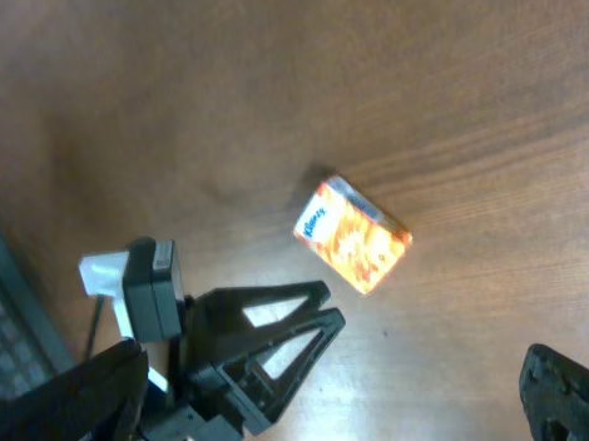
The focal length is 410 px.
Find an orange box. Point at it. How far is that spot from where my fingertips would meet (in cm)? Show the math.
Where the fingertips would meet: pixel (331, 363), depth ≈ 9.5 cm
Orange box: pixel (356, 238), depth ≈ 29.0 cm
Ahead = object depth - fingertip depth = 29.0 - 9.5 = 19.5 cm
Right of the fingertips ≈ 1.7 cm
Down from the fingertips ≈ -1.7 cm
Distance = √(ahead² + right² + down²) = √(19.5² + 1.7² + (-1.7)²) = 19.6 cm
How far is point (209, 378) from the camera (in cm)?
22.5
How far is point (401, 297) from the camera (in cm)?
32.3
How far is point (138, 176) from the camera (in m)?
0.411
